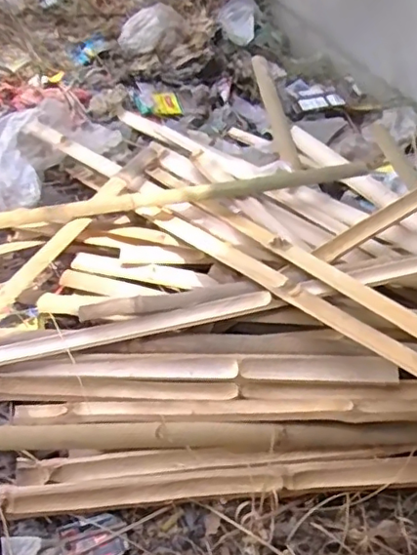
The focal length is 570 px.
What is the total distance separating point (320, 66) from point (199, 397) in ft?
3.752

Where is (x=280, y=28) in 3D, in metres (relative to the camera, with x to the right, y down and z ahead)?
(0.215, -0.737, 1.827)

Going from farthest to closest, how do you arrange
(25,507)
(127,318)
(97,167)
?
(97,167)
(127,318)
(25,507)

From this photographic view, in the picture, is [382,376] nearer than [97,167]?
Yes

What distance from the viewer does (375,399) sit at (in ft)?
2.652

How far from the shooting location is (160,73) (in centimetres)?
152.0

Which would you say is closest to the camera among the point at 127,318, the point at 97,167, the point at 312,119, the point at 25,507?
the point at 25,507

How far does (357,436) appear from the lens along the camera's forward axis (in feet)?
2.652

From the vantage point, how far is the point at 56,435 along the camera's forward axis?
813 mm

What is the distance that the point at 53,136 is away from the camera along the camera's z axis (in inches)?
49.38

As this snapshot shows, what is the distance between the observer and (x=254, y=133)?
4.908ft

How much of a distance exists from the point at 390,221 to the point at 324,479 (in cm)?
44.8

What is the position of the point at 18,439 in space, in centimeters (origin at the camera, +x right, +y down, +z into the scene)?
(-28.2, 24.1, 81.2)

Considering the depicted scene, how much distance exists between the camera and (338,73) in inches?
63.28

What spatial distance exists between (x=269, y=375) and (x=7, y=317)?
477mm

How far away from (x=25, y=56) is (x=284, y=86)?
68.9 centimetres

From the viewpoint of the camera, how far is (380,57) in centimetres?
150.9

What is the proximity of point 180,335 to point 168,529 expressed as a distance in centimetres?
29.3

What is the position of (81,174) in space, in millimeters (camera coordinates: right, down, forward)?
(-270, -214, 1239)

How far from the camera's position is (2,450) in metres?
0.808

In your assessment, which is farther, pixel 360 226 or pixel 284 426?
pixel 360 226

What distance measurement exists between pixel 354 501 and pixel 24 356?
0.547 metres

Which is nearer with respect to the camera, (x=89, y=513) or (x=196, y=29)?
(x=89, y=513)
